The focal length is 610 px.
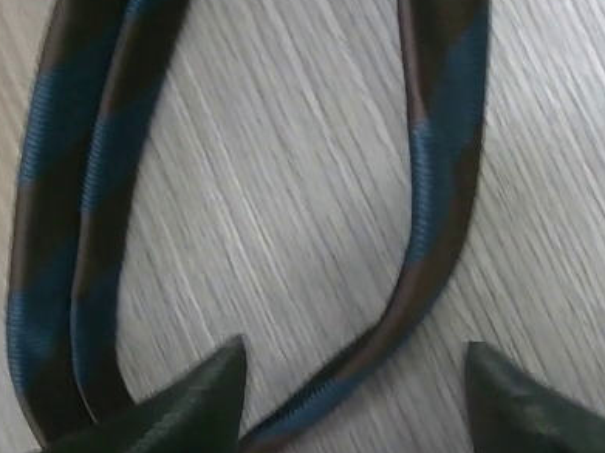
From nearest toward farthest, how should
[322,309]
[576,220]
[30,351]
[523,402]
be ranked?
1. [523,402]
2. [576,220]
3. [322,309]
4. [30,351]

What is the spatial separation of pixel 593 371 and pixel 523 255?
3.3cm

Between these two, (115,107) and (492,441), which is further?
(115,107)

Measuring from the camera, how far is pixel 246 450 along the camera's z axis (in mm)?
174

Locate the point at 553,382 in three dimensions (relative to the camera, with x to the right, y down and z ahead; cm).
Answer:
(6.2, 3.9, 14.2)

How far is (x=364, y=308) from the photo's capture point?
0.536 ft

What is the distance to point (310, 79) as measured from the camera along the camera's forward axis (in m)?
0.169

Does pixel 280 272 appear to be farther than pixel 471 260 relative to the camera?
Yes

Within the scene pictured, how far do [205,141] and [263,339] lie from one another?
0.060 metres

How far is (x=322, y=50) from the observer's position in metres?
0.167

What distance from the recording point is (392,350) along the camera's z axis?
0.154 m

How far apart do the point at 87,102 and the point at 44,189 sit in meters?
0.028

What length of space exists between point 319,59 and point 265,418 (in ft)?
0.335

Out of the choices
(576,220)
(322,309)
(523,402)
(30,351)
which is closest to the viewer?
(523,402)

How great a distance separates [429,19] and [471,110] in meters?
0.024

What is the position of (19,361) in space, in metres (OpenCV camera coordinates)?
(-0.084, 0.041, 0.189)

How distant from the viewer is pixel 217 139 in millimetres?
182

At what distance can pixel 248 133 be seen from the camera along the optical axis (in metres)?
0.178

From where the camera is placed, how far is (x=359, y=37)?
0.163 m

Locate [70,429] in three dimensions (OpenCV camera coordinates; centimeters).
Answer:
(-7.2, 6.4, 19.4)

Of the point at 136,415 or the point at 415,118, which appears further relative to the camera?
the point at 415,118

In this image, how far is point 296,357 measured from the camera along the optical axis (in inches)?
6.81

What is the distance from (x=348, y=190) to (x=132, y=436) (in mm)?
94
